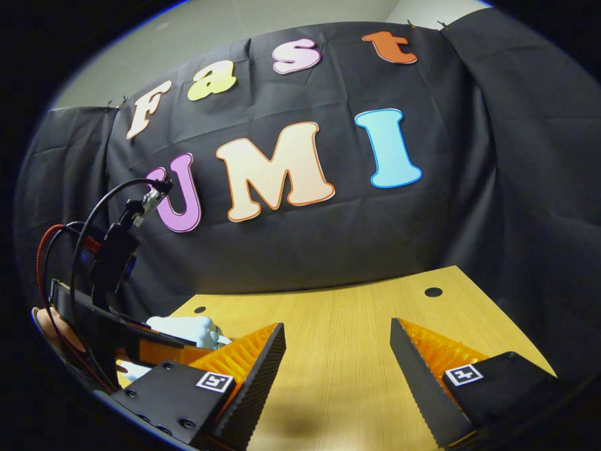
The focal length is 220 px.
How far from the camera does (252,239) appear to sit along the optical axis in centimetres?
71.8

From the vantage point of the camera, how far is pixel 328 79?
610 millimetres

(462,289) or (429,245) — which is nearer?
(462,289)

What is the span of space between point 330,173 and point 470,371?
0.65 m

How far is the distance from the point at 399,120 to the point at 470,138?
265 millimetres

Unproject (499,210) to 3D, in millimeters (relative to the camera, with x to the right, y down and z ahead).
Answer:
(682, -71, 513)

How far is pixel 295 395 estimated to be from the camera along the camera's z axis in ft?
1.00

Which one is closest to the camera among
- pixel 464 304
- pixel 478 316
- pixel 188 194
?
pixel 478 316

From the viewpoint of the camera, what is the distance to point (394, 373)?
11.95 inches

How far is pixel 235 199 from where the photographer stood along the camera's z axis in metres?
0.70

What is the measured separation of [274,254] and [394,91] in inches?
30.24

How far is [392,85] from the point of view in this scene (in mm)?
556

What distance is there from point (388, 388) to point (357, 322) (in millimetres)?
251

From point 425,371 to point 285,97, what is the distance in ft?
2.78

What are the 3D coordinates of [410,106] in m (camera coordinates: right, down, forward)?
(0.345, -0.464, 0.553)

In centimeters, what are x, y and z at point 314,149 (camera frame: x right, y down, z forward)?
(3.8, -27.2, 64.6)

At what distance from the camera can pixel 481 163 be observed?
1.671 ft

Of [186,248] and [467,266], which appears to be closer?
[467,266]

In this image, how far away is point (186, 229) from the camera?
2.406 feet

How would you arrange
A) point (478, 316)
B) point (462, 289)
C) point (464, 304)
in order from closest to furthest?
point (478, 316) → point (464, 304) → point (462, 289)

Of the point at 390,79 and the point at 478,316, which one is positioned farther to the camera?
the point at 390,79

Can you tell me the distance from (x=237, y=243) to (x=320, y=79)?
0.73 metres

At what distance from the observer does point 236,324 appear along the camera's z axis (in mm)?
613
